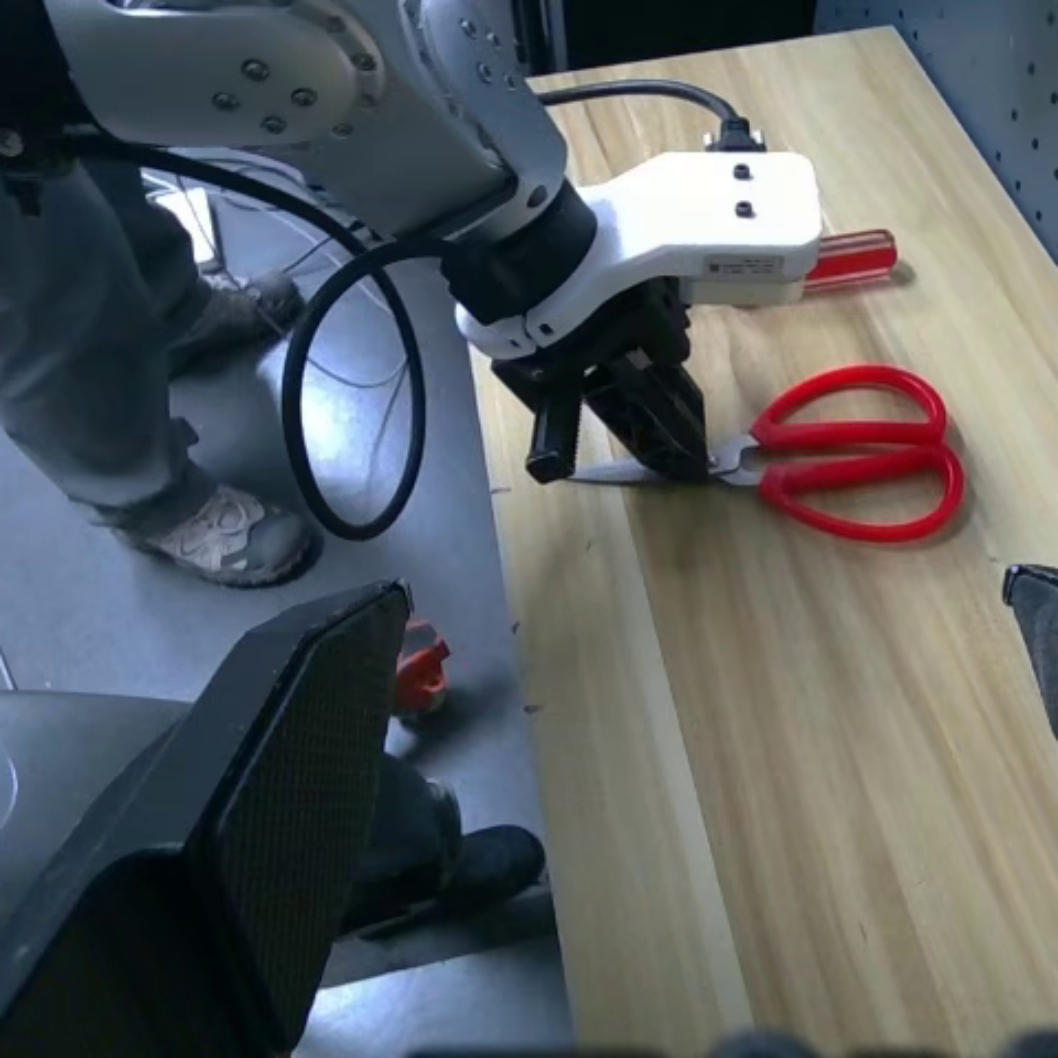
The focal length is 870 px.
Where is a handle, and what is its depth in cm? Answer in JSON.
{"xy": [792, 479], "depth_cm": 35.3}
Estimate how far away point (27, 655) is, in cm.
102.5
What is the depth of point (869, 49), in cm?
52.6
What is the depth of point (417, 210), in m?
0.242
